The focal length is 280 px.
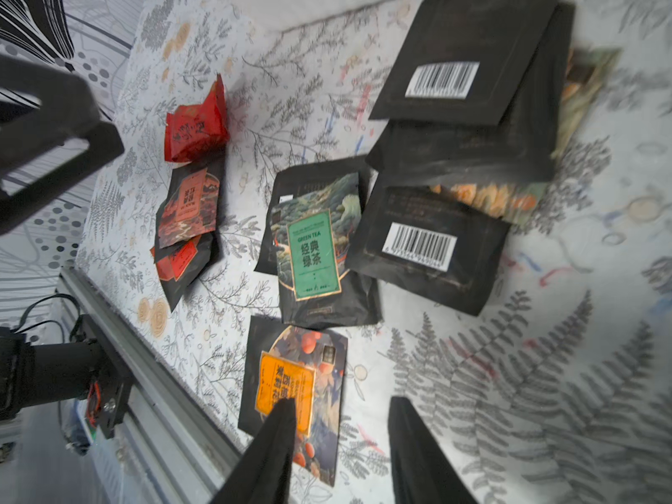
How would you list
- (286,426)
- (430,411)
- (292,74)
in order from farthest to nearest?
(292,74), (430,411), (286,426)

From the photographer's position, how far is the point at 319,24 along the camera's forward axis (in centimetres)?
23.2

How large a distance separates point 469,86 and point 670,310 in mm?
115

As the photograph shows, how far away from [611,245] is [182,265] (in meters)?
0.309

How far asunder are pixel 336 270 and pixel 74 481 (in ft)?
1.574

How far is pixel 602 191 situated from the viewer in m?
0.114

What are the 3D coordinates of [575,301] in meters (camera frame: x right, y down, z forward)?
(0.098, 0.019, 0.114)

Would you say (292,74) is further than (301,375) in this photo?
Yes

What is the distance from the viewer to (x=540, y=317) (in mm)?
120

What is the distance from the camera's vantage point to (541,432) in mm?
114

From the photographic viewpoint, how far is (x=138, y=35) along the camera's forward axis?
0.519 meters

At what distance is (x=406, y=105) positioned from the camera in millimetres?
157

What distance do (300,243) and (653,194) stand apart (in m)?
0.171

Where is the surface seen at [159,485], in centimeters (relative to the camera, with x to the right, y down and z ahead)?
(-16.2, 20.0, 26.2)

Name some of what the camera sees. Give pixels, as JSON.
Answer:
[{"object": "orange-labelled sachet", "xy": [288, 392]}]

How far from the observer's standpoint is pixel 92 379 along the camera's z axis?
35.6 cm

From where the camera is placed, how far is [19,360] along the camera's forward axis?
30.5cm

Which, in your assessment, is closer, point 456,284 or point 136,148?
point 456,284
